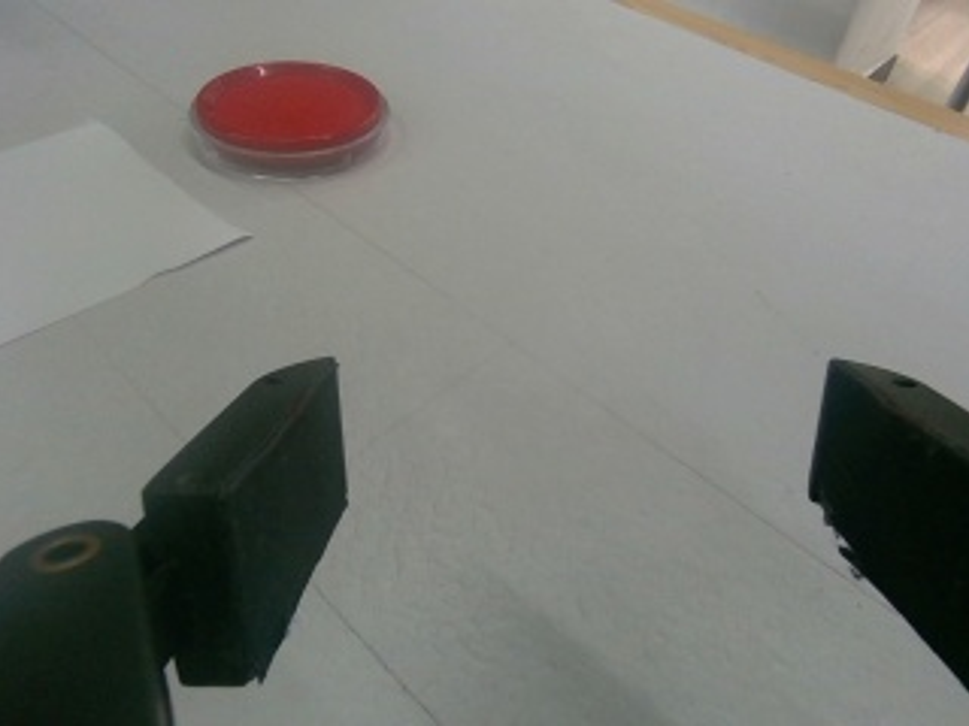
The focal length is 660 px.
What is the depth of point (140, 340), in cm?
19.2
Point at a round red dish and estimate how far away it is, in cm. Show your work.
Position in the image: (286, 113)
Edge pixels: (195, 116), (383, 116)
Size in the image = 383 - 195 = 188 px
Actual size ~ 7.3 cm
Distance from the camera = focal length * actual size / size in the image = 660 * 7.3 / 188 = 25.6 cm
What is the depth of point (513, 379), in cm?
19.7
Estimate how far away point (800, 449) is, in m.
0.190
